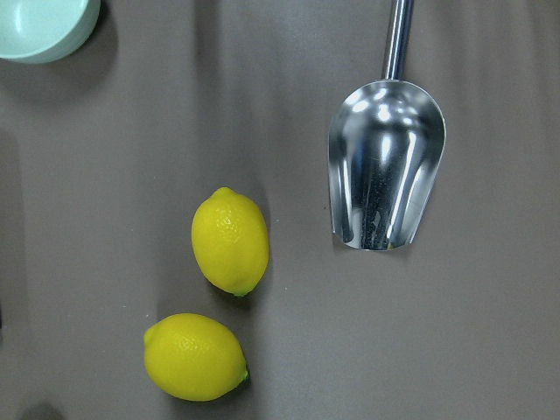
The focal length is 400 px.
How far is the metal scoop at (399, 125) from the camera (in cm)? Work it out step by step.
Real size ≈ 9.3 cm
Edge pixels: (331, 125), (444, 125)
Size in pixels = 444 - 331 = 113 px
Distance from the camera = focal length * real size / size in pixels = 400 * 9.3 / 113 = 32.9 cm
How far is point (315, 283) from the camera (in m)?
0.378
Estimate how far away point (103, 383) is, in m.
0.386
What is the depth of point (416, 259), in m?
0.373
